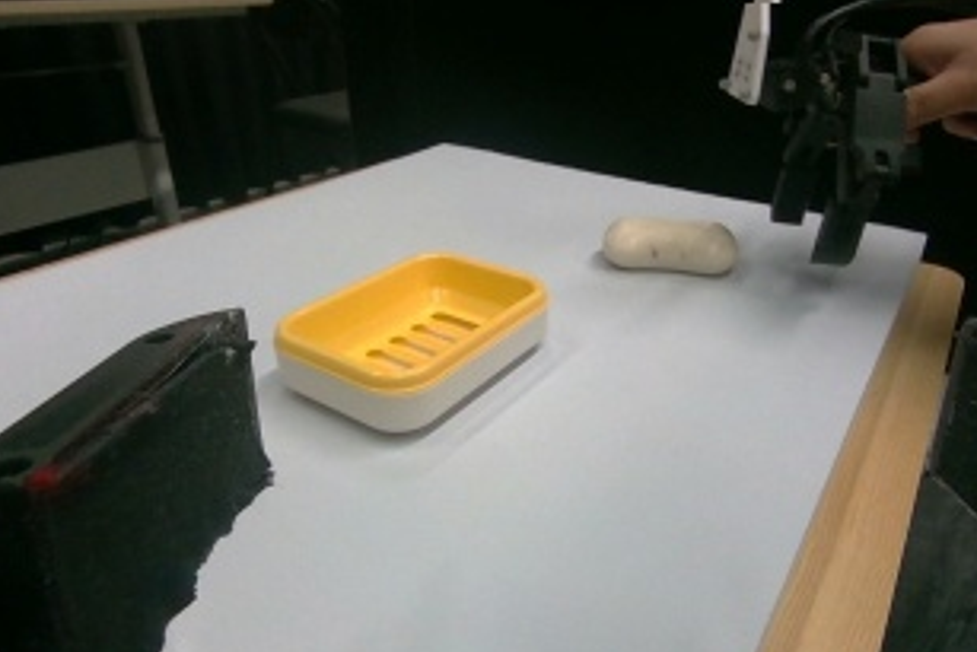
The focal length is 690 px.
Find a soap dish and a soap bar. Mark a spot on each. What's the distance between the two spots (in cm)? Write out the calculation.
Soap dish: at (415, 329), depth ≈ 39.2 cm
Soap bar: at (669, 246), depth ≈ 47.8 cm
Difference in the image plane ≈ 17.1 cm
Depth difference = 47.8 - 39.2 = 8.6 cm
Distance = √(difference in the image plane² + depth difference²) = √(17.1² + 8.6²) = 19.1 cm
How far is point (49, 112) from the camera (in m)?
1.763
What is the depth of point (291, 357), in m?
0.322
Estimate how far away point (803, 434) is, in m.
0.325
